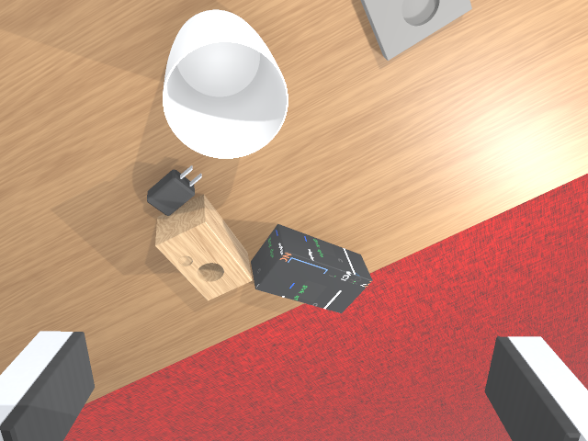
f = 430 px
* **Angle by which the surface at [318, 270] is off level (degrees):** 0 deg
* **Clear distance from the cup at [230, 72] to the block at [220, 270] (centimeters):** 10.5 cm
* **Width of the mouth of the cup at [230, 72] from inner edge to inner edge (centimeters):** 8.4 cm
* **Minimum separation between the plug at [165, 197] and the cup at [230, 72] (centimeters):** 7.0 cm
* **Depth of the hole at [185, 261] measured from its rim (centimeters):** 0.3 cm
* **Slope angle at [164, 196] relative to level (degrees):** 1 deg
